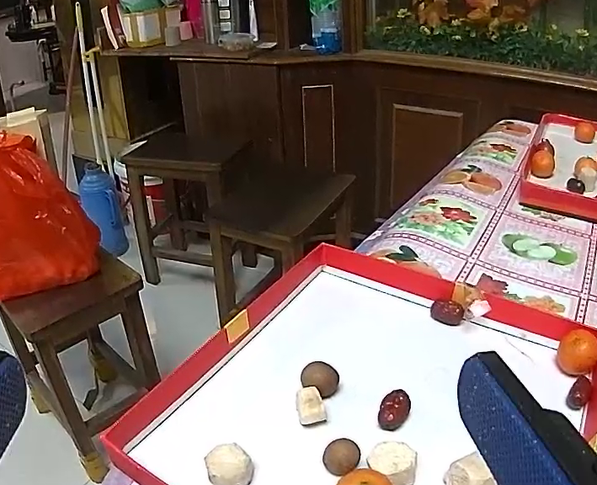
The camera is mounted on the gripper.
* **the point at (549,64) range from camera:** 1.35 m
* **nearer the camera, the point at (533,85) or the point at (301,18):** The point at (533,85)
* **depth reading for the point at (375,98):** 1.60 m
